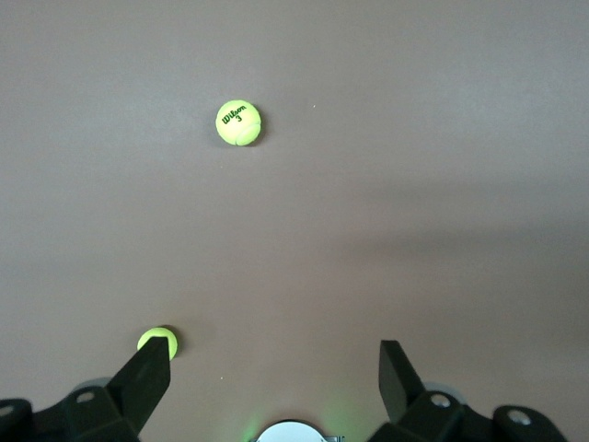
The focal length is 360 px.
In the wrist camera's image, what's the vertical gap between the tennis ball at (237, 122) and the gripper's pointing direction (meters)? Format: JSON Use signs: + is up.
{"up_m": 0.182}
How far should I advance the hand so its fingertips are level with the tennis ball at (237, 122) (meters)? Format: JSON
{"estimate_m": 0.381}
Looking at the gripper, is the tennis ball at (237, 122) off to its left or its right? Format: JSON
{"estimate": "left"}
